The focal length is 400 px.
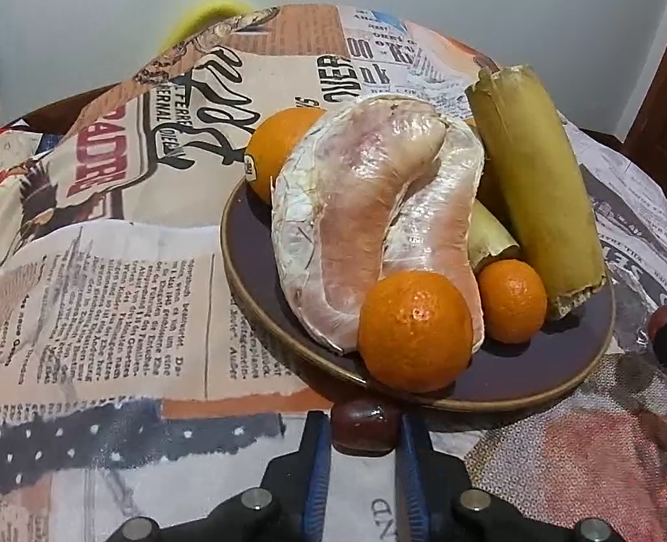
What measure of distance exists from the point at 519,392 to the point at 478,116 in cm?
11.6

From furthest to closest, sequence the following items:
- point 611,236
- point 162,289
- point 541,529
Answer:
point 611,236 → point 162,289 → point 541,529

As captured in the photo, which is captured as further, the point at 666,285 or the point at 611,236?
the point at 611,236

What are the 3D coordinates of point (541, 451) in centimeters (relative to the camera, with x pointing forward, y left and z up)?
(11.5, -7.3, -6.2)

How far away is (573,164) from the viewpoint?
5.58 inches

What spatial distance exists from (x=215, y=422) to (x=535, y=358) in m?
0.123

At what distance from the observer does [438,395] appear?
118 millimetres

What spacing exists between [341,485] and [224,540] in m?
0.054

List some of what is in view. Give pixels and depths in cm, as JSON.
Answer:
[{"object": "dark purple plate", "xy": [535, 372], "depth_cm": 13.2}, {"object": "dark red jujube", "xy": [365, 427], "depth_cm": 11.2}, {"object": "newspaper-print cloth", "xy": [108, 307], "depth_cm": 14.5}]

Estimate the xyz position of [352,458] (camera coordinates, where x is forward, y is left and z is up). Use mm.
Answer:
(114, -5, -58)

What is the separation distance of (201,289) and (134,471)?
3.12 inches

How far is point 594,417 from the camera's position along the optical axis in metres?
0.125

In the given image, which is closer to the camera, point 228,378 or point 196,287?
point 228,378

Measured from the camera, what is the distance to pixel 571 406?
0.425 ft

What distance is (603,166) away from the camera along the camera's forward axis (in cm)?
31.1

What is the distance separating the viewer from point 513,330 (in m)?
0.137

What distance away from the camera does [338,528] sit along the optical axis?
0.097 meters

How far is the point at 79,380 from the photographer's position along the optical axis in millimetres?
118
